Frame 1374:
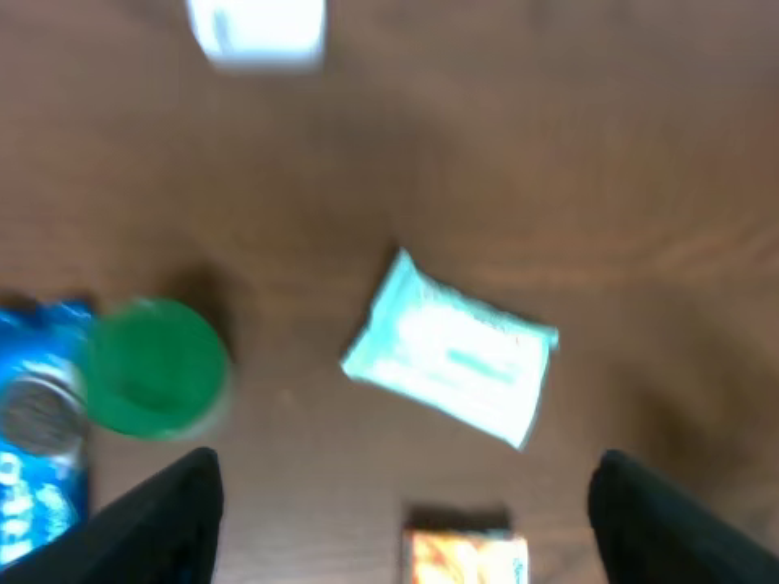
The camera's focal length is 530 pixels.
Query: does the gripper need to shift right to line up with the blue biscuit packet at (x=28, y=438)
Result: No
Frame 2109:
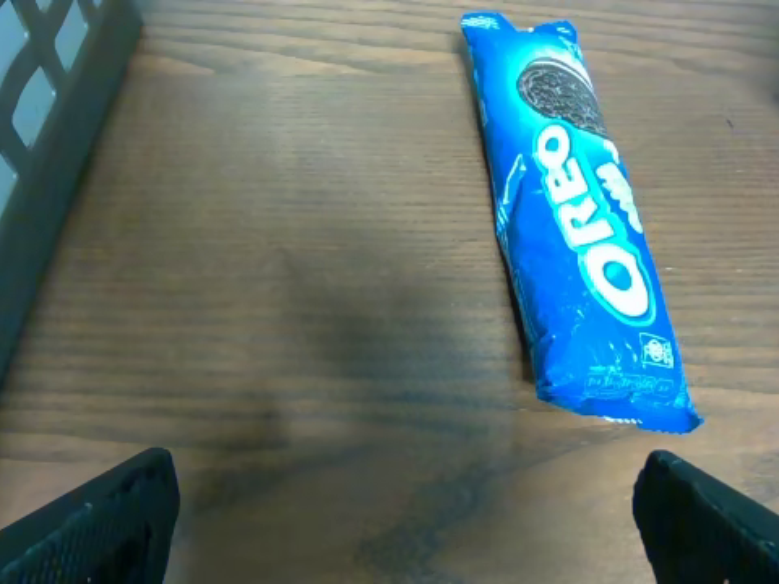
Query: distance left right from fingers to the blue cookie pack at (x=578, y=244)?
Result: Roughly 0.064 m to the right.
